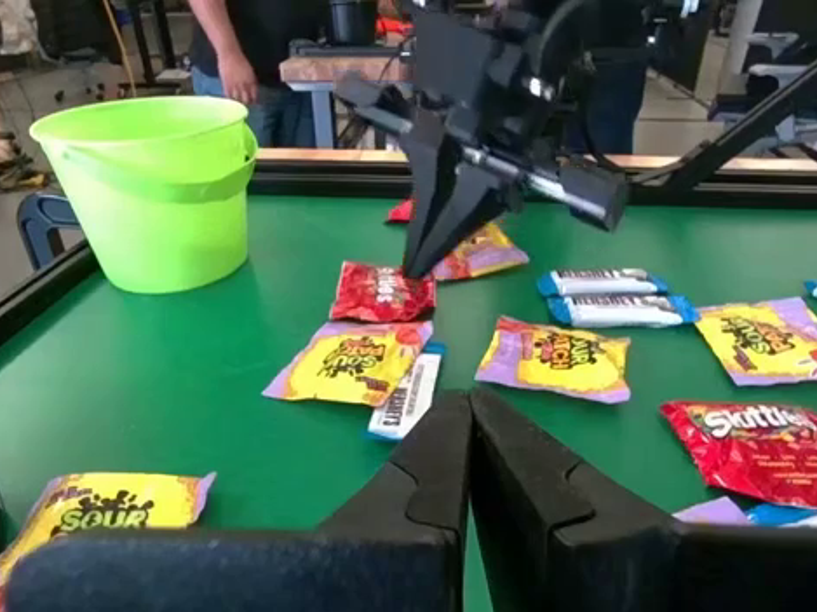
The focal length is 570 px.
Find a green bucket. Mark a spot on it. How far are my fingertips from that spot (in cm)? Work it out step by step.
Where the fingertips would meet: at (472, 417), depth ≈ 11.0 cm
Green bucket: at (150, 156), depth ≈ 35.2 cm
Ahead = object depth − fingertip depth = 35.2 − 11.0 = 24.2 cm
Right of the fingertips ≈ -17.9 cm
Down from the fingertips ≈ -12.1 cm
Total distance = √(ahead² + right² + down²) = √(24.2² + (-17.9)² + (-12.1)²) = 32.4 cm
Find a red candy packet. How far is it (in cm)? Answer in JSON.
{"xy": [770, 452], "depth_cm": 25.9}
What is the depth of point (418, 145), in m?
0.316
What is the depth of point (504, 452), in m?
0.078
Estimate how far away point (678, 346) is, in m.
0.351
